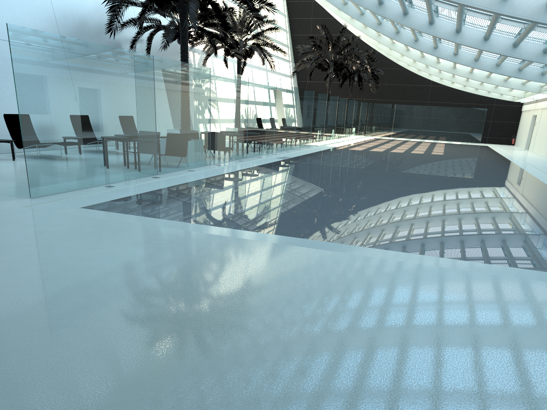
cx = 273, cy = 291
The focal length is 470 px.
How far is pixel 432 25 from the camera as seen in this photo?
1607cm

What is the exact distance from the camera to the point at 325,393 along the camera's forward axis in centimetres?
289

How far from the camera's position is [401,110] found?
38.6 metres

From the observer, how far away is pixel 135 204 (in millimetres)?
8241

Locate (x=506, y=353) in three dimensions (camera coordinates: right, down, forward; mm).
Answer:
(1765, 466, 3524)

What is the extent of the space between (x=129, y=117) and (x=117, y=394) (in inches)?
347

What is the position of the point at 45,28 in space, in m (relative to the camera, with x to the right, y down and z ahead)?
(-7.70, -8.87, 15.70)

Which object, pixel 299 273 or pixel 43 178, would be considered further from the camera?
pixel 43 178

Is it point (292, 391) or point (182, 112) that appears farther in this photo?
point (182, 112)

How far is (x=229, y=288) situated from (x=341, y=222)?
375 cm

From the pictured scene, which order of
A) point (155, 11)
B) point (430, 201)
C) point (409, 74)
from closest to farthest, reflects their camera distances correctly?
point (430, 201), point (155, 11), point (409, 74)

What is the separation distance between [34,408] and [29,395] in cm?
15

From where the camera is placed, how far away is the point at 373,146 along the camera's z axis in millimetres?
28164

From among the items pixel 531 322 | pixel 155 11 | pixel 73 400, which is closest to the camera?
pixel 73 400

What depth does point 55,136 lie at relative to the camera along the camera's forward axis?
27.1 feet

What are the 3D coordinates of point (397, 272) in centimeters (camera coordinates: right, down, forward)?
(139, -21, 522)

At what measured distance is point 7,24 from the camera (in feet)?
23.1

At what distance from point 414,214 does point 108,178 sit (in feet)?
20.5

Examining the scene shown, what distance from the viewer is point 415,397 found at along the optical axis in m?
2.90

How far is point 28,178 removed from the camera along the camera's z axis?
7.86 metres

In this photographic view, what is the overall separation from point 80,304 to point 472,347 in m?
3.20

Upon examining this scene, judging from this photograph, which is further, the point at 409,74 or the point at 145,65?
the point at 409,74

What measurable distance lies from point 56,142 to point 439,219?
22.9ft
